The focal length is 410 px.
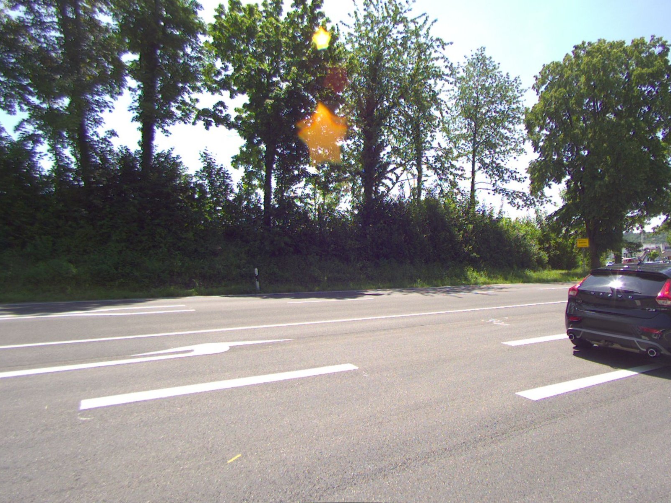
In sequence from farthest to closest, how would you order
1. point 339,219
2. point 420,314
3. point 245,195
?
1. point 339,219
2. point 245,195
3. point 420,314

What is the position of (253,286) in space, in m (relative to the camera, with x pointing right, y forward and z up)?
(-3.17, 16.19, -1.32)

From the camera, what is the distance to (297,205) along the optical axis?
21076mm

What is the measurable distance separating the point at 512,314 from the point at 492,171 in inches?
924

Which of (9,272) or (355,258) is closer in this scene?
(9,272)

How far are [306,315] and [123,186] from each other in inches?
522

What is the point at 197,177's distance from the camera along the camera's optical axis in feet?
69.7

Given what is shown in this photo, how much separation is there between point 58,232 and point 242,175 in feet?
29.7

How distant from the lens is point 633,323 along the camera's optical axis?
481cm

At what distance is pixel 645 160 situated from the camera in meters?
30.0

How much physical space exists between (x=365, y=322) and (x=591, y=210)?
2885 centimetres

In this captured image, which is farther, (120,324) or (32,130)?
(32,130)

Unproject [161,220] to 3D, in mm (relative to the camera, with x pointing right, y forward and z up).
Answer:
(-7602, 18440, 1293)

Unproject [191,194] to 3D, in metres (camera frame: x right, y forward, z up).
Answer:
(-6.97, 20.43, 2.66)

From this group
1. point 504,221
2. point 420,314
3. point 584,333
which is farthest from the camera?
point 504,221

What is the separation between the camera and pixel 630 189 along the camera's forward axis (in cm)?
2938

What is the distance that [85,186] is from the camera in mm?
17940

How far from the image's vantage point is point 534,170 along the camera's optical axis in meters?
33.8

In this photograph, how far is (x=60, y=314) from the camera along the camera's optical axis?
351 inches

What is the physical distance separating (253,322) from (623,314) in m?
6.24

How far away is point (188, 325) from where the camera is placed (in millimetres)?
7916

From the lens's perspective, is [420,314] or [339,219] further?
[339,219]

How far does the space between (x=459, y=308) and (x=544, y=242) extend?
31.4 m
